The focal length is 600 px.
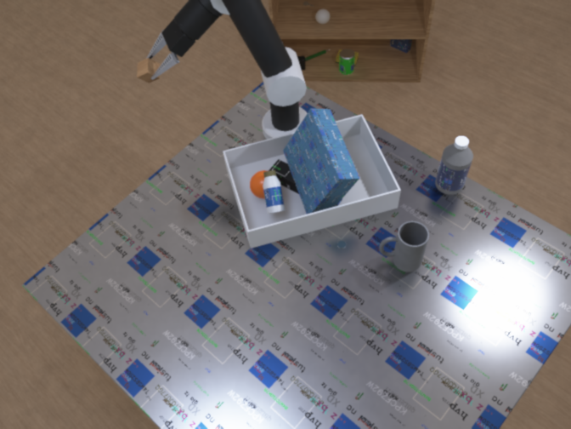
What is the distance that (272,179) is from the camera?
1457 millimetres

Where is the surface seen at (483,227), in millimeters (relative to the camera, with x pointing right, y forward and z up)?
(473, 1472, -32)

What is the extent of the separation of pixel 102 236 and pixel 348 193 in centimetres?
63.9

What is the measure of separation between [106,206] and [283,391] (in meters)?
1.655

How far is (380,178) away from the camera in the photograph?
156.5 cm

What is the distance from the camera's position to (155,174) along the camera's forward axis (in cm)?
161.3

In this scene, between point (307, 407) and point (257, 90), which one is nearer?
point (307, 407)

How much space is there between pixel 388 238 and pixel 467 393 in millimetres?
357

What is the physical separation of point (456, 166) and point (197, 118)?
5.727 feet

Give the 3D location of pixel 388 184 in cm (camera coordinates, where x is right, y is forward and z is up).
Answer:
(25.7, 152.0, 7.6)

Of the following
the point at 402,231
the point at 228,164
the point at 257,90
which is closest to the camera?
the point at 402,231

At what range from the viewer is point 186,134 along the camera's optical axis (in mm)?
2877

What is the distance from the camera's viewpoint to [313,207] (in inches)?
57.23

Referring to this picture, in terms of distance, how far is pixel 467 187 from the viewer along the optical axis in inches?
60.60

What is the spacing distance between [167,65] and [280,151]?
39.6 cm

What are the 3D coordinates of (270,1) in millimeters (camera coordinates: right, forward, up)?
(-66, 2648, 939)

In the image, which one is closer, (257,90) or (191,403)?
(191,403)

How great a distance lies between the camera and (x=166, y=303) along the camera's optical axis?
4.586ft

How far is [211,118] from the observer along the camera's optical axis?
2.924 meters

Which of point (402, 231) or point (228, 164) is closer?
point (402, 231)

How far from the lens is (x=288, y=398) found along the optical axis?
49.71 inches

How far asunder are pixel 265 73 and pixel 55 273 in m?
0.714

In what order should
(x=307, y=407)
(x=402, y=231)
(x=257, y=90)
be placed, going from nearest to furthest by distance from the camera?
(x=307, y=407), (x=402, y=231), (x=257, y=90)
